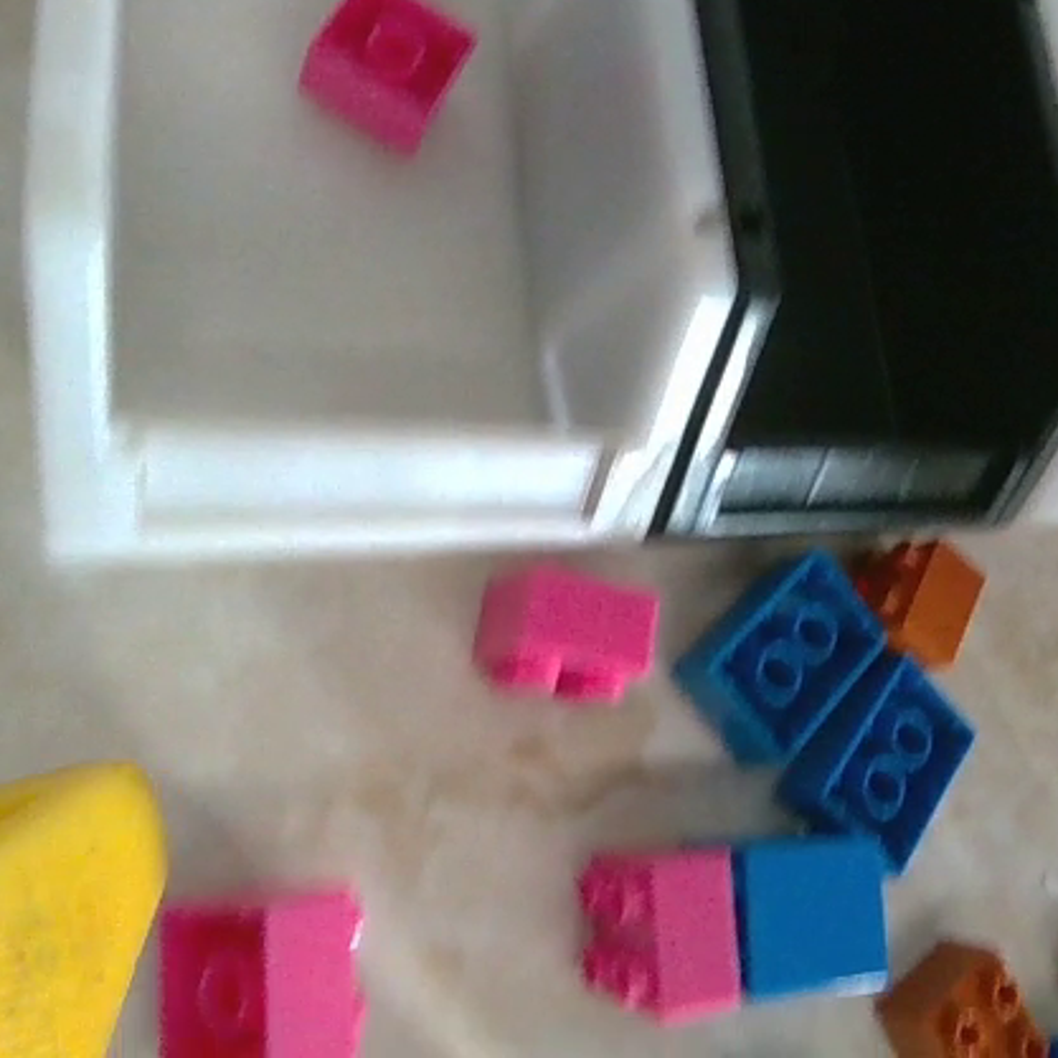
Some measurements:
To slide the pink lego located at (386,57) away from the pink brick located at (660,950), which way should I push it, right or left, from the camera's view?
left
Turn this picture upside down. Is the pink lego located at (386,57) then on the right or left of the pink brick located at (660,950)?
right
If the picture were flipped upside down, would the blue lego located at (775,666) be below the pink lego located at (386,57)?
no
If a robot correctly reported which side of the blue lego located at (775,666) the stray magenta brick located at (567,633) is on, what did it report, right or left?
left
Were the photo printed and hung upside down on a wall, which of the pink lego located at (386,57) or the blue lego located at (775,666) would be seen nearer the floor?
the pink lego
